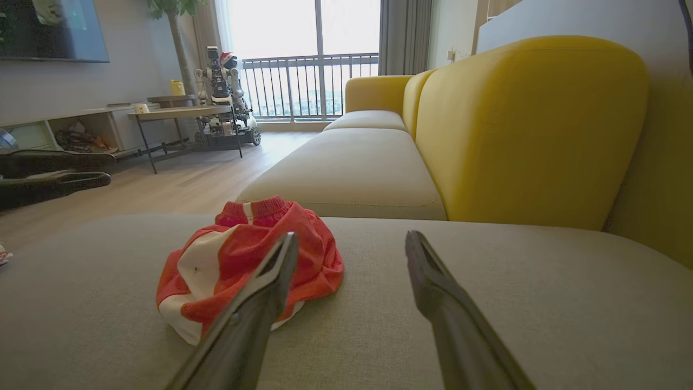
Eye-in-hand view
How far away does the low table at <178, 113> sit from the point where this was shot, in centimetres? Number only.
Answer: 206.1
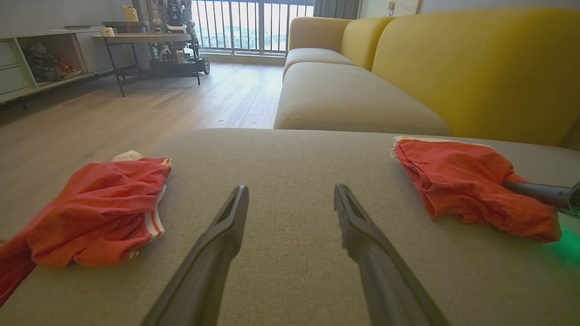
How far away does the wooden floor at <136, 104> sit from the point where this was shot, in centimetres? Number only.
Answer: 172.5
